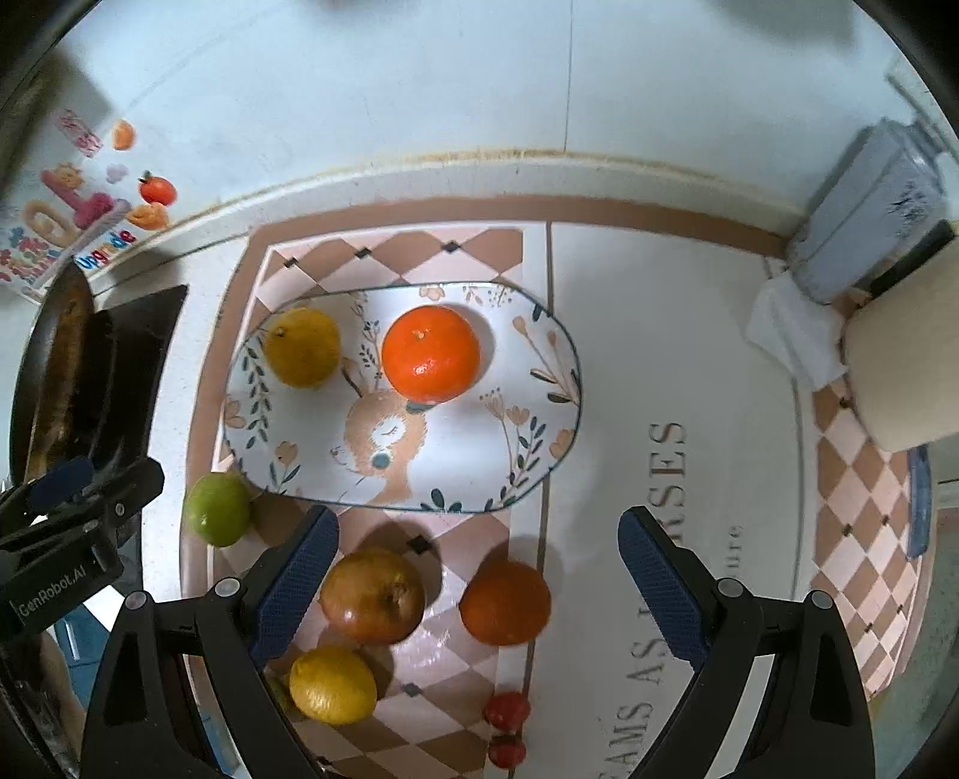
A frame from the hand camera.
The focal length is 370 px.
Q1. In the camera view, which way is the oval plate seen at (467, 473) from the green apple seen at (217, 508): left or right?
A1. right

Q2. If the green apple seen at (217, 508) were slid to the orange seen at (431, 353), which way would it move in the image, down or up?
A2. up

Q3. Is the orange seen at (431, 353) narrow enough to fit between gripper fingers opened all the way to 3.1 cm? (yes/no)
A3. no

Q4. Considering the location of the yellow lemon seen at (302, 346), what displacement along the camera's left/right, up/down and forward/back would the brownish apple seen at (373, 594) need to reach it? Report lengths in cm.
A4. left by 5.8 cm / up by 14.9 cm / forward by 4.1 cm

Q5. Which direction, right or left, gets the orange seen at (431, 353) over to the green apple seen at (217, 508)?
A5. left

